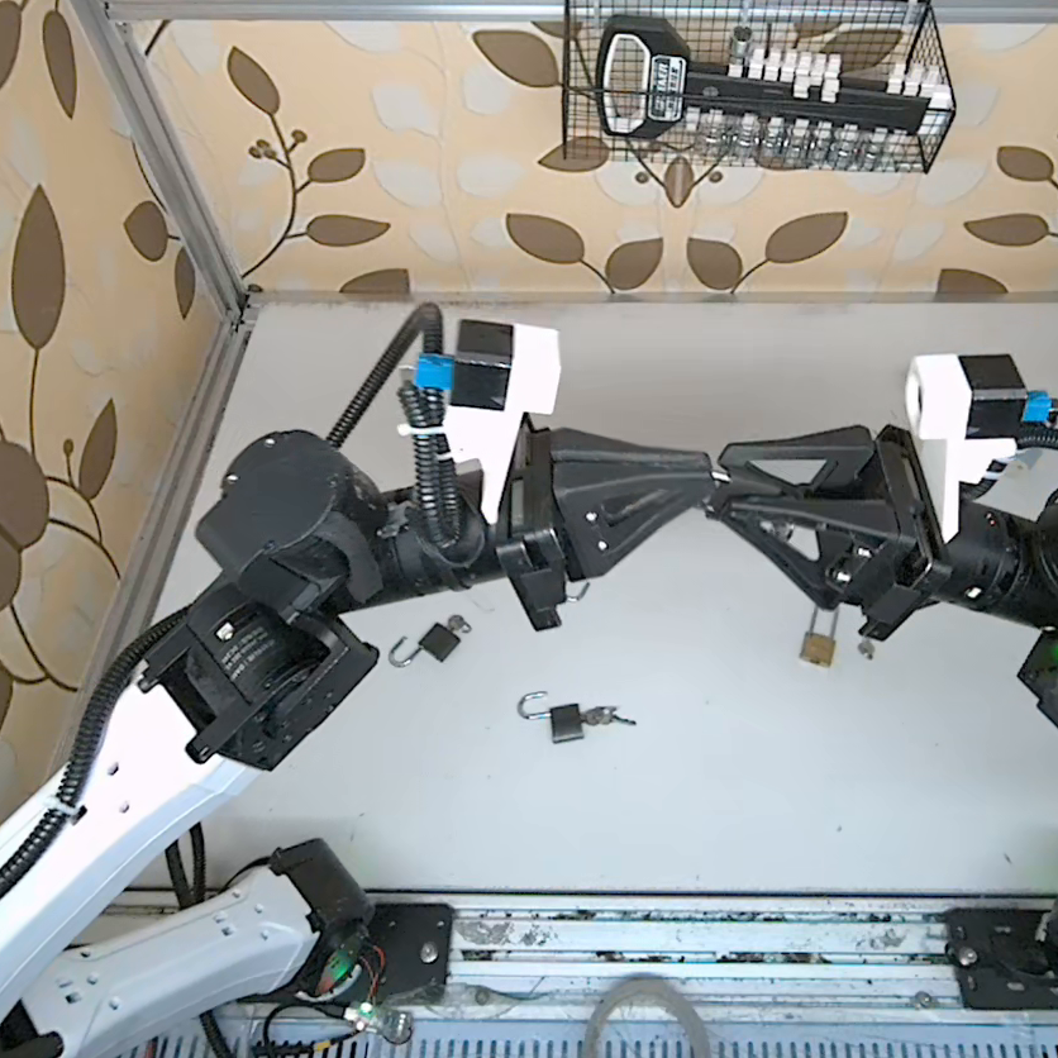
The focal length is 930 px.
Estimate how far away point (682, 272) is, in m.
1.240
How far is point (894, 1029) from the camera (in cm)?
72.1
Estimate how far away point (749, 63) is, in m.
0.839
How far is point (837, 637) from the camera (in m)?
0.933
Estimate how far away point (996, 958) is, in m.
0.744
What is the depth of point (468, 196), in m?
1.140
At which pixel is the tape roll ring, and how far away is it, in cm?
(666, 991), 75.2 cm
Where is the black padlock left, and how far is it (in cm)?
(441, 639), 93.4 cm
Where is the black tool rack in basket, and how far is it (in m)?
(647, 87), 0.866 m
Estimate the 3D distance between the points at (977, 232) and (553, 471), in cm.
91.6
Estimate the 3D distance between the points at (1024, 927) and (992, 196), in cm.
77.9
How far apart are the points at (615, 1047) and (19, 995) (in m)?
0.466
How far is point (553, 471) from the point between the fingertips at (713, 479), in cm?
8.2
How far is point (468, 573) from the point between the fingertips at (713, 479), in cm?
13.1
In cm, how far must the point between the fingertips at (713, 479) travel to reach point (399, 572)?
16.3
